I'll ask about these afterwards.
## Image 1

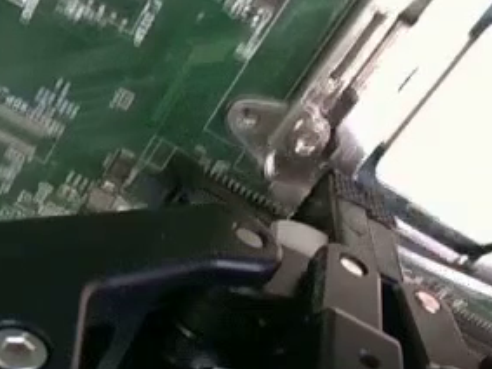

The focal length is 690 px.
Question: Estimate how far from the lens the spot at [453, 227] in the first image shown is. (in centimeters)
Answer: around 16.5 centimetres

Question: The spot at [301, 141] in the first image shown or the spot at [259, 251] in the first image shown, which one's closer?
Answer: the spot at [259, 251] in the first image shown

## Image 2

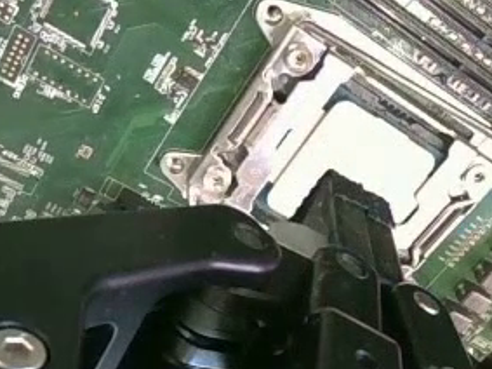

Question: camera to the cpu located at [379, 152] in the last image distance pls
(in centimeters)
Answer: around 21.3 centimetres

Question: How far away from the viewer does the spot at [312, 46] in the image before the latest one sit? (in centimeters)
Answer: around 15.2 centimetres

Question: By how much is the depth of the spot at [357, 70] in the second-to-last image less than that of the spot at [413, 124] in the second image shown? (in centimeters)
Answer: 6.5 centimetres

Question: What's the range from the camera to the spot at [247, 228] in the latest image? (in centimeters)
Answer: around 11.7 centimetres

